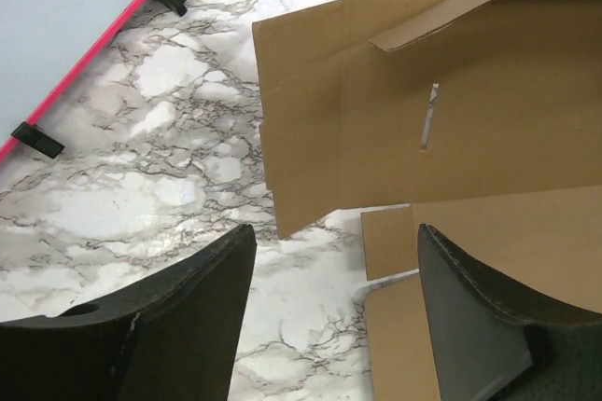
<question>If a robot told to pick up whichever of the slit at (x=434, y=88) or the black clip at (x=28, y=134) is on the right grabbed the wrong one, which did it grab?</question>
<answer>the black clip</answer>
<question>To tow the paper box at (x=530, y=114) closer to the centre of the photo, which side of it should the rope be tied to, right or left?</question>
<answer>left</answer>
<question>In the camera image, with column numbers increasing rightward, does the black clip have a larger or smaller column number than the gripper?</question>
<answer>smaller</answer>
<question>Which side border of the image, left or right, has less space between it and the slit?</question>
<answer>right</answer>
